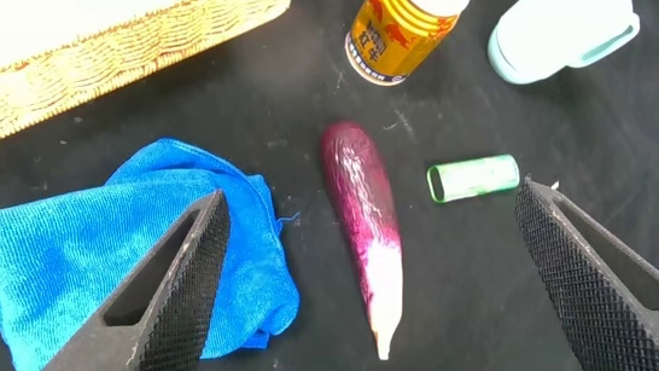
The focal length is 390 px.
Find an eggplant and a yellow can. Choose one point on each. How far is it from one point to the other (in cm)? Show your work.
Eggplant: at (367, 226), depth ≈ 26.9 cm
Yellow can: at (398, 32), depth ≈ 28.2 cm
Gap across the image ≈ 14.3 cm
Depth gap = 28.2 - 26.9 = 1.3 cm
Straight-line distance = sqrt(gap across the image^2 + depth gap^2) = sqrt(14.3^2 + 1.3^2) = 14.4 cm
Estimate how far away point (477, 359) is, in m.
0.312
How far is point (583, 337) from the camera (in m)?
0.090
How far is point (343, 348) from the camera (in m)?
0.277
